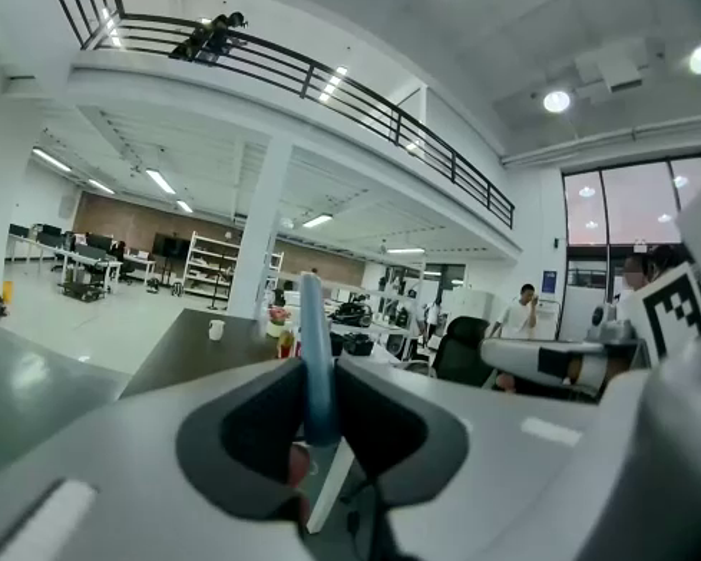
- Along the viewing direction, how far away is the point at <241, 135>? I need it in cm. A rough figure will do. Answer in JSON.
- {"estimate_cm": 155}
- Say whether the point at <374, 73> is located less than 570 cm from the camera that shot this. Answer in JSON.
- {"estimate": true}
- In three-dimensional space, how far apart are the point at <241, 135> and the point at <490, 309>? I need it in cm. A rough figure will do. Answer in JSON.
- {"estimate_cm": 572}
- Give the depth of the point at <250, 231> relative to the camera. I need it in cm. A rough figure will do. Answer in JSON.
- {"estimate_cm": 159}
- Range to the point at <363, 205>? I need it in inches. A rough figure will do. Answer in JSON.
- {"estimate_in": 125}
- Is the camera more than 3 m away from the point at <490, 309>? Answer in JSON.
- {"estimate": true}
